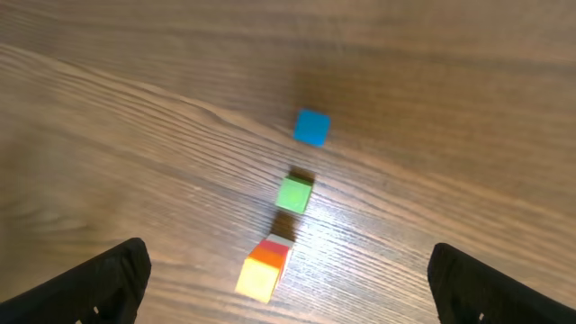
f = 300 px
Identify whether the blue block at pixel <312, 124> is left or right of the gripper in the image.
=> The answer is right.
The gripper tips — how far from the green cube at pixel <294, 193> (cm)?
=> Roughly 15.6 centimeters.
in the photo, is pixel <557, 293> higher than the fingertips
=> No.
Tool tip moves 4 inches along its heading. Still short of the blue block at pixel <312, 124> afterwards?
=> Yes.
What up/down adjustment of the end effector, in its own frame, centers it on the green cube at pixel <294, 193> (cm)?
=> Move 6.8 centimeters down.
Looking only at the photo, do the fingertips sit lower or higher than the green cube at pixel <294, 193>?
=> The fingertips are lower in the photo.
